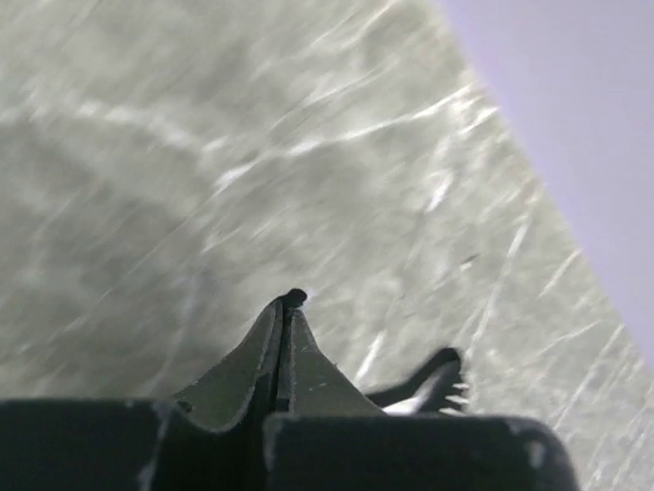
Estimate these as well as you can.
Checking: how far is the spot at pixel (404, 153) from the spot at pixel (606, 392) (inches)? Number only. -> 16
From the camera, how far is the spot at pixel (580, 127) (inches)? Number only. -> 12
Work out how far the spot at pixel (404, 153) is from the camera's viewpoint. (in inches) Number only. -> 11
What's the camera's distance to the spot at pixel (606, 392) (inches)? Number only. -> 21
